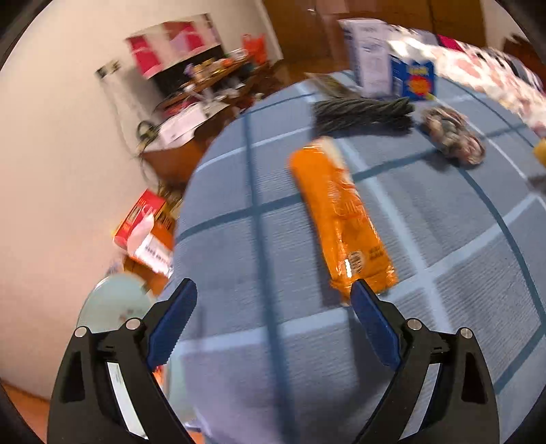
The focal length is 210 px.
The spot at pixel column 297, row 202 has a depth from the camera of 17.9 centimetres.
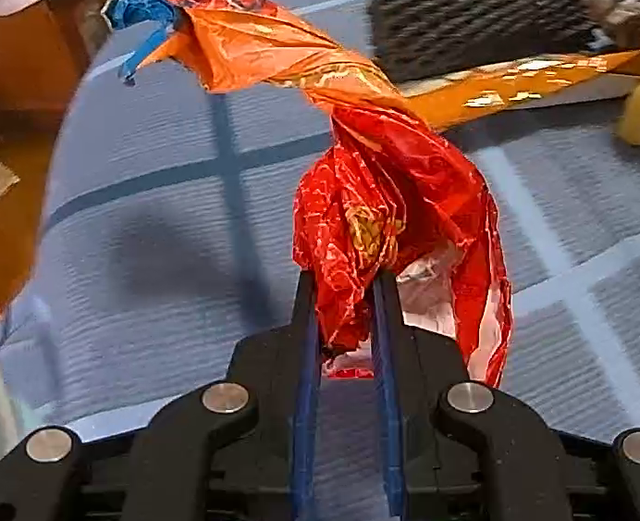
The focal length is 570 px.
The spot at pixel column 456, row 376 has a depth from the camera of 9.0 centimetres.
